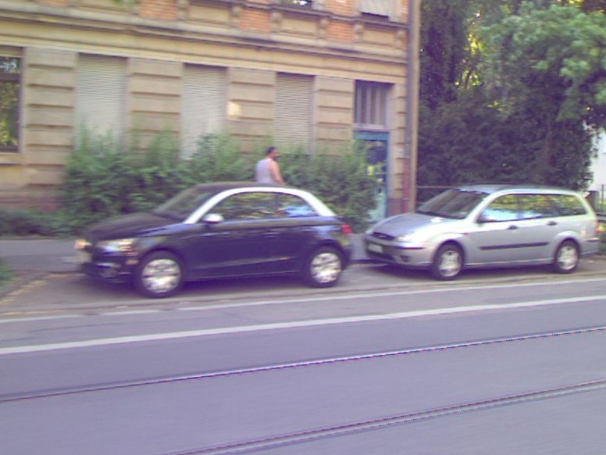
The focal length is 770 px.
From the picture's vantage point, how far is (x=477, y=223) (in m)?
12.7

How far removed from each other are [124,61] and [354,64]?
230 inches

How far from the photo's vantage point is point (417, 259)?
1232 centimetres

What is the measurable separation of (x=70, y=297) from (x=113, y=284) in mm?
844

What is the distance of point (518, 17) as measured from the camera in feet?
54.0

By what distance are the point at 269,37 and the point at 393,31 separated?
368cm

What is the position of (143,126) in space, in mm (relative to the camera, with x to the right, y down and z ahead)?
(-3438, -2097, 16565)

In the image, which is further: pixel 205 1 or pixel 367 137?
pixel 367 137

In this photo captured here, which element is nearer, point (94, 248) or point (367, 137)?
point (94, 248)

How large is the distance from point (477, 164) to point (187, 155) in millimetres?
10464

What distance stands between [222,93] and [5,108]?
5249 mm

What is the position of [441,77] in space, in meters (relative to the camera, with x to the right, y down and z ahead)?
(4.51, -4.73, 24.73)

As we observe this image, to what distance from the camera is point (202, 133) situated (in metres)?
16.1

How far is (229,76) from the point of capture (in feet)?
57.4

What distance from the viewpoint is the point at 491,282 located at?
11.1 meters

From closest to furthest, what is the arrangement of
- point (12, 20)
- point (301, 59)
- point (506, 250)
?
point (506, 250) → point (12, 20) → point (301, 59)

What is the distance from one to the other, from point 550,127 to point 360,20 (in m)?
6.67

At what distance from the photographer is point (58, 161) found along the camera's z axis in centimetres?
1577

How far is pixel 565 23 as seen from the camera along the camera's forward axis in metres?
15.2

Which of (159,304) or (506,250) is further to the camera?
(506,250)

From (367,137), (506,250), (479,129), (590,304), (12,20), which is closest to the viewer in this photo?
(590,304)

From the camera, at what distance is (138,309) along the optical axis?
8.70 m

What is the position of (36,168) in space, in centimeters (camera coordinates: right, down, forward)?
(-535, -115, 1552)
